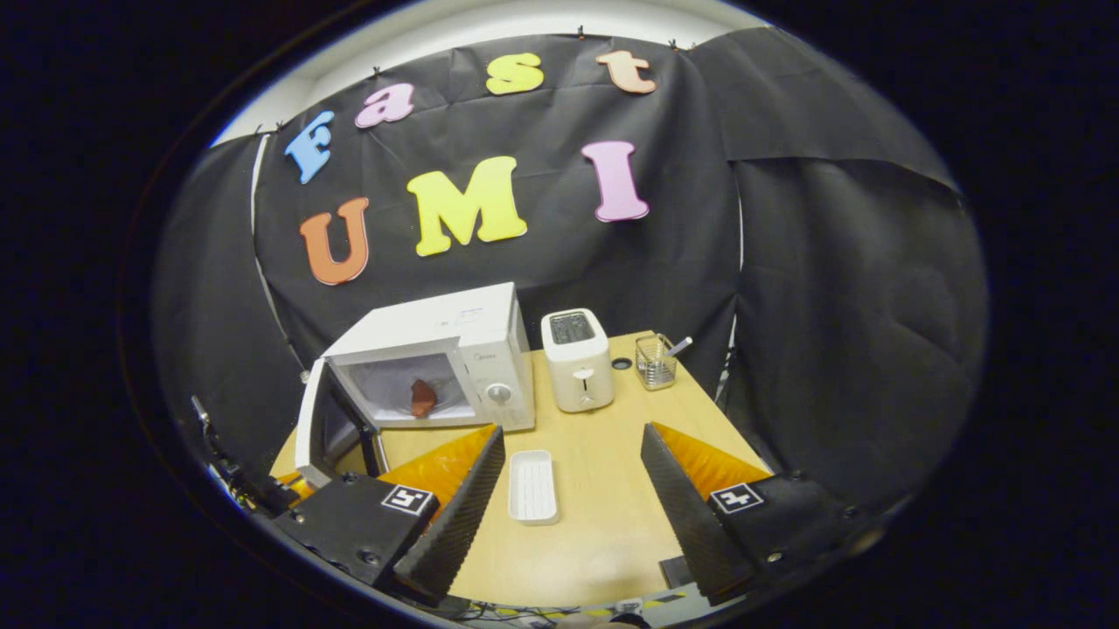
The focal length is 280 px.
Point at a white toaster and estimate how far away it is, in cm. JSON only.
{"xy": [577, 346], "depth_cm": 51.9}
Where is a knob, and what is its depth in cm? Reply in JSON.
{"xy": [499, 391], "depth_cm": 44.6}
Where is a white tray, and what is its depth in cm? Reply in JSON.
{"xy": [534, 509], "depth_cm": 33.0}
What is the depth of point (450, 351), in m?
0.430
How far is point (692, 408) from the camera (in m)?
0.507
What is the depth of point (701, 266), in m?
0.857
